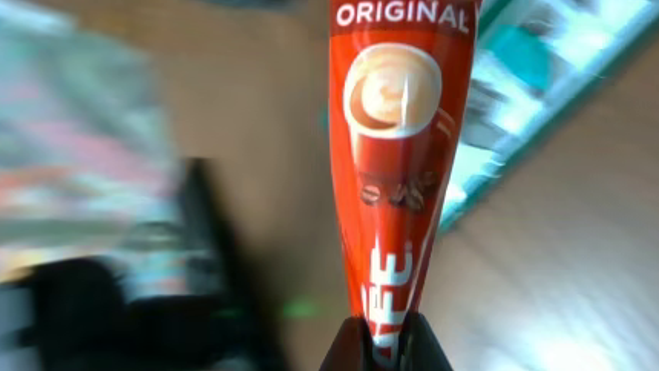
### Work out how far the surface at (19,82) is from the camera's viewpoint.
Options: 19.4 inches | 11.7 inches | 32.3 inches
32.3 inches

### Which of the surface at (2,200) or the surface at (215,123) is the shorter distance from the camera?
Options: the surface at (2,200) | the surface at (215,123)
the surface at (215,123)

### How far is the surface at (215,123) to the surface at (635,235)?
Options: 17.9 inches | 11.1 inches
17.9 inches

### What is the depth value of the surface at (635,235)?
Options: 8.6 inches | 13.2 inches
8.6 inches

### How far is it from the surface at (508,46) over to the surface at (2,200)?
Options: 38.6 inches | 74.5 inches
38.6 inches

